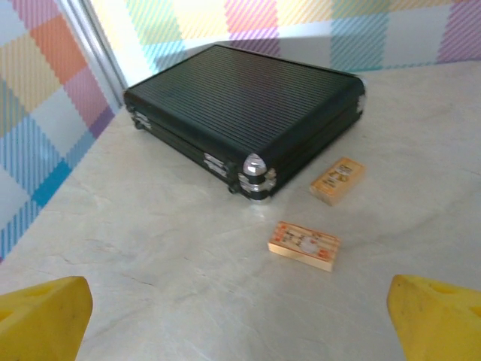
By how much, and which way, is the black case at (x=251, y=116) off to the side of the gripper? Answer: 1.7 centimetres right
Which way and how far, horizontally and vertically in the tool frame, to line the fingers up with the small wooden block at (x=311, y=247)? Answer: 6.6 centimetres right, 9.5 centimetres down
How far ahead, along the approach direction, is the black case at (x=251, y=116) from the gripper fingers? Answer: 26.6 centimetres
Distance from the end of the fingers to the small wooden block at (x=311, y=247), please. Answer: 18.3 centimetres
